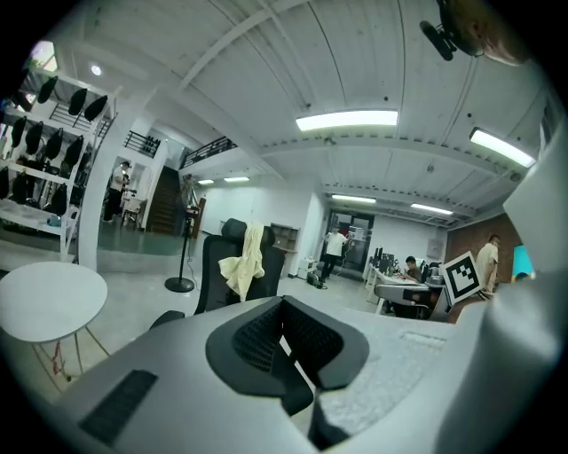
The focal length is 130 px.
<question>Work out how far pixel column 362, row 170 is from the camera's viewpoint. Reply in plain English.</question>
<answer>It's 2.73 metres away.</answer>
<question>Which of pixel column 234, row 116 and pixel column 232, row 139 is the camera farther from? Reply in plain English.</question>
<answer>Pixel column 232, row 139, by depth.</answer>
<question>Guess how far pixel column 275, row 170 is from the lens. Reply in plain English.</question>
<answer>Estimated at 3.42 metres.</answer>
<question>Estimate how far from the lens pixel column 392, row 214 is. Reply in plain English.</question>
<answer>That's 4.11 metres.</answer>
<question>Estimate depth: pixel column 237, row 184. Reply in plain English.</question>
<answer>I'd estimate 4.83 metres.</answer>
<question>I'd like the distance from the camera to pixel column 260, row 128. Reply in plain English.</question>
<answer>Pixel column 260, row 128 sits about 2.19 metres away.</answer>
